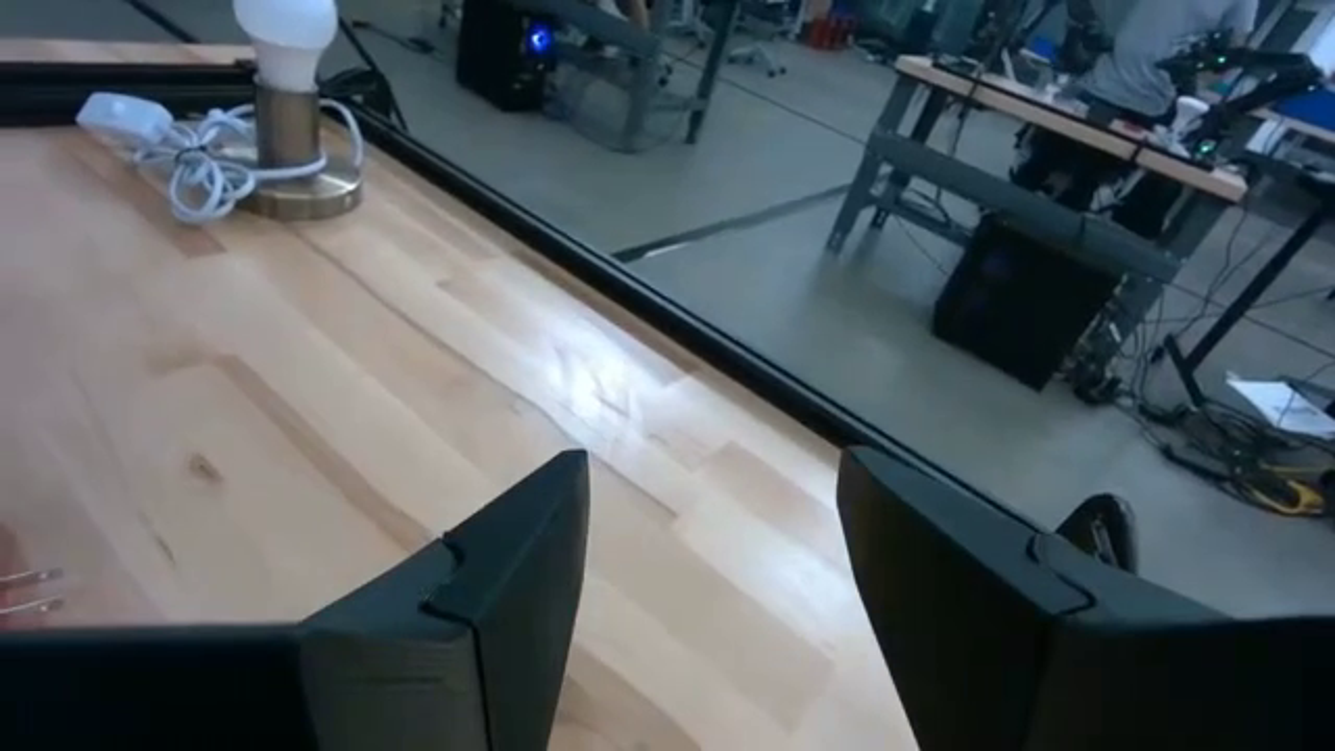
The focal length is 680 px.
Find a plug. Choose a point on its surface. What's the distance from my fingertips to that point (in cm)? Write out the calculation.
Where the fingertips would meet: at (730, 487), depth ≈ 10.9 cm
Plug: at (122, 117), depth ≈ 44.4 cm
Forward = object depth - fingertip depth = 44.4 - 10.9 = 33.5 cm
Right of the fingertips ≈ -36.9 cm
Down from the fingertips ≈ -18.6 cm
Straight-line distance = √(forward² + right² + down²) = √(33.5² + (-36.9)² + (-18.6)²) = 53.2 cm
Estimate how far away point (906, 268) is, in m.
3.108
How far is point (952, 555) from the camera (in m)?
0.072
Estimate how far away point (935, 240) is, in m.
3.433
